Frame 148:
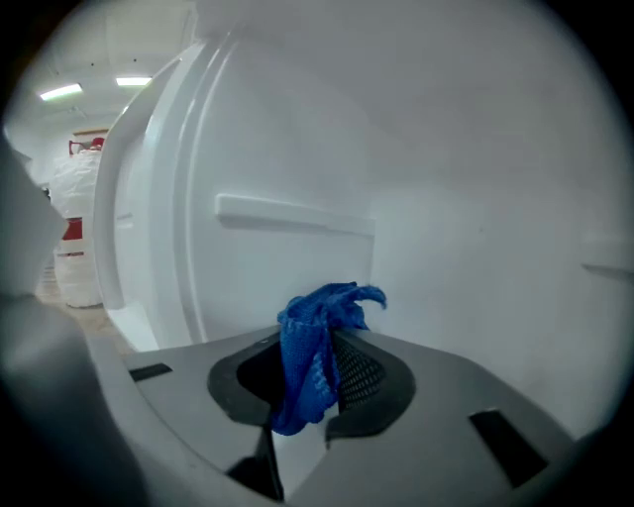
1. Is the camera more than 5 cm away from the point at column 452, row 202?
Yes.
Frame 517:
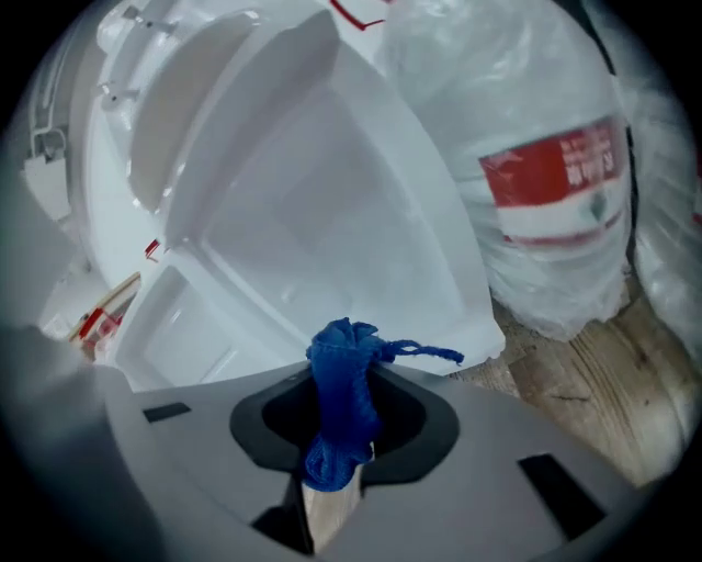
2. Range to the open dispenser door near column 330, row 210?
15.1 cm.
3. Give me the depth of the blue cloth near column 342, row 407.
7.5 cm.
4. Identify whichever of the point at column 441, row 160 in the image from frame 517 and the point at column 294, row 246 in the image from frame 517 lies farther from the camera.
The point at column 294, row 246 in the image from frame 517.
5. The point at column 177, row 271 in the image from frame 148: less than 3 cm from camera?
No.
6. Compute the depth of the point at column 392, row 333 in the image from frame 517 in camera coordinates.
22.0 cm.
